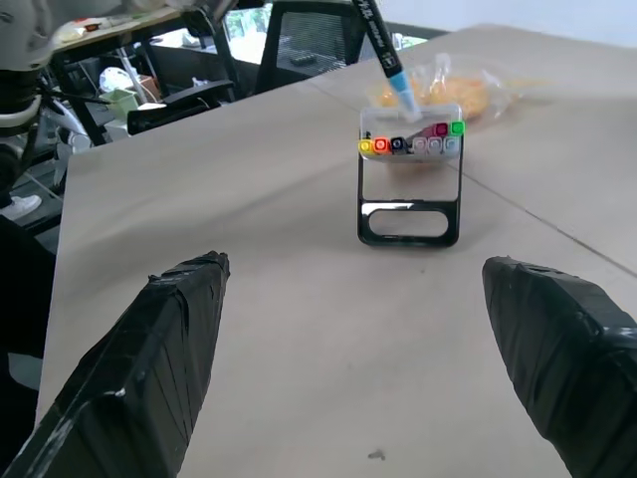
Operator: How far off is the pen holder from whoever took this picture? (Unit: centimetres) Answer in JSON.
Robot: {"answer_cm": 35.8}
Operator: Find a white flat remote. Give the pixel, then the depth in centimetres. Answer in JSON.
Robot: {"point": null, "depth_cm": null}
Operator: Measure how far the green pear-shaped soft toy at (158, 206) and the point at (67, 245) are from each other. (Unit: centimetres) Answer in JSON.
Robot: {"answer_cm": null}
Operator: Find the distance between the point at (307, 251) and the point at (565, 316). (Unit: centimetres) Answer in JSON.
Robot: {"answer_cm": 25.9}
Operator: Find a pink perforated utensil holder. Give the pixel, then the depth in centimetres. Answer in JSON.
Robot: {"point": null, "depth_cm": null}
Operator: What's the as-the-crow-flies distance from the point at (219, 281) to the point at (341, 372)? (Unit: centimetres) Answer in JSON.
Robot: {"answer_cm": 15.8}
